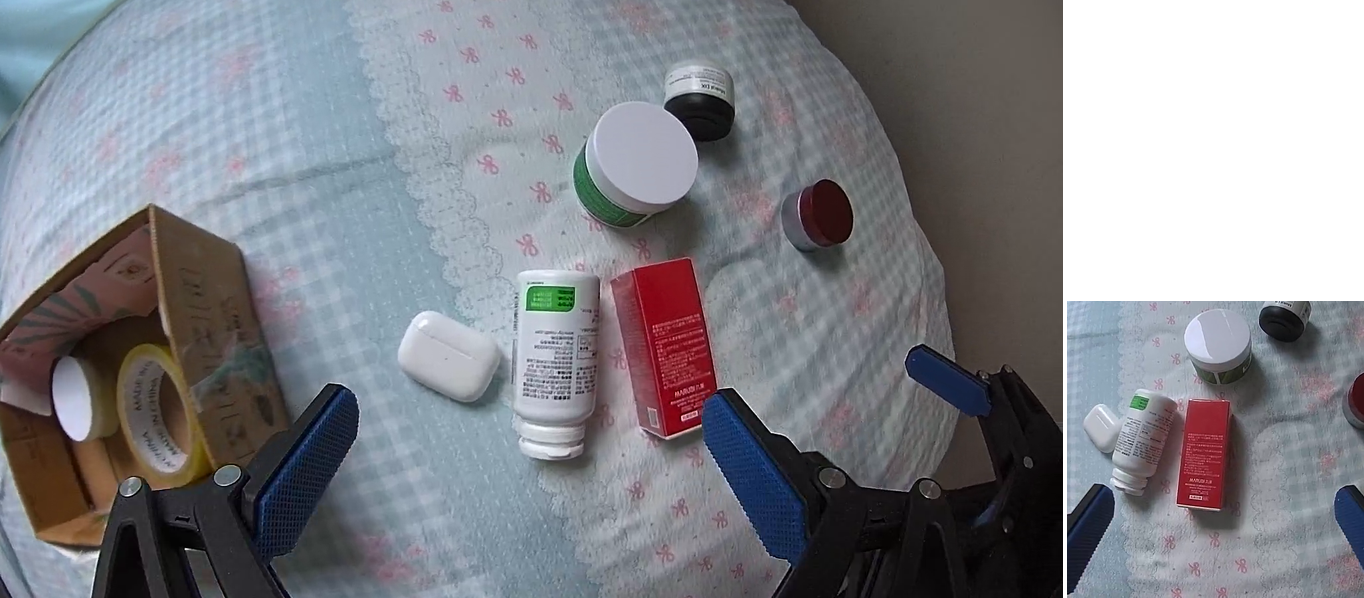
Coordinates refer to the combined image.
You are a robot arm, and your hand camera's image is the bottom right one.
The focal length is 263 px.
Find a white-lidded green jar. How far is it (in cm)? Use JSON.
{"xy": [1219, 345], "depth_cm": 25.0}
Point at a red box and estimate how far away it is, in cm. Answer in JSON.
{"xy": [1206, 453], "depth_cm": 23.5}
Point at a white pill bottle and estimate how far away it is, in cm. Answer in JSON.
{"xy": [1141, 439], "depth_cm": 24.3}
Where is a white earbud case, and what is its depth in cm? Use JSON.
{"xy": [1102, 426], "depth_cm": 28.2}
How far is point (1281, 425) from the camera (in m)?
0.272
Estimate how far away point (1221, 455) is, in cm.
23.3
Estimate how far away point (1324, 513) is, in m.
0.232
